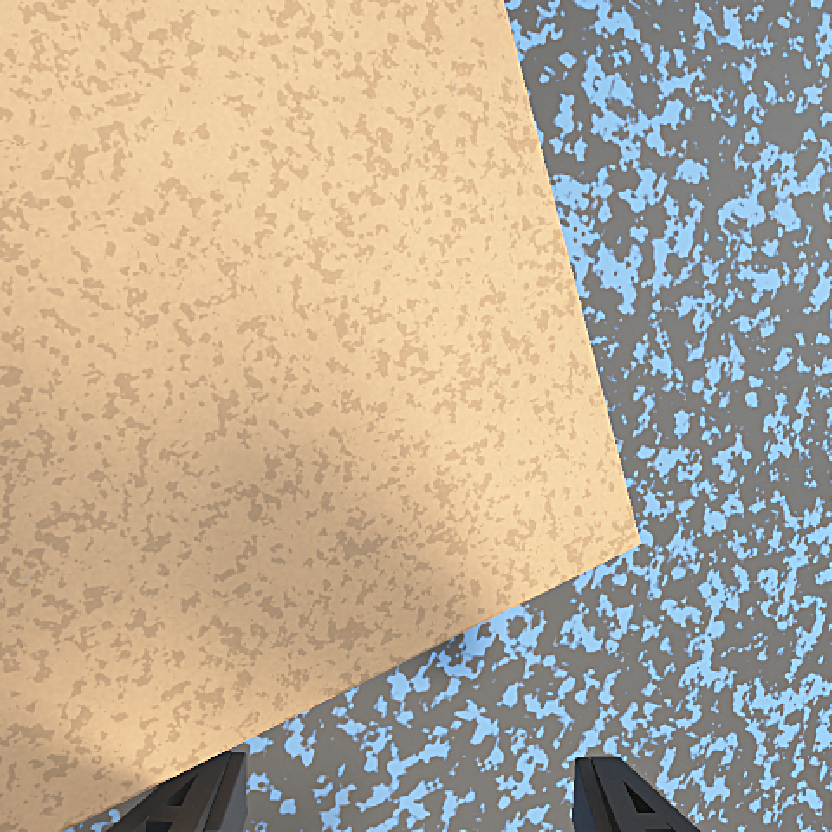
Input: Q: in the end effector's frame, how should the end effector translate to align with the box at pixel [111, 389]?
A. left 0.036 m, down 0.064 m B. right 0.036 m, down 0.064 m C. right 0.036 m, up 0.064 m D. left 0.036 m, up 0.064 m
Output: D
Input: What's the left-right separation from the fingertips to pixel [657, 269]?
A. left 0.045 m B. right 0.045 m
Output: B
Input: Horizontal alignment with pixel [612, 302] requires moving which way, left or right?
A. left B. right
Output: B
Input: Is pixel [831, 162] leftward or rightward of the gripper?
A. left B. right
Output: B
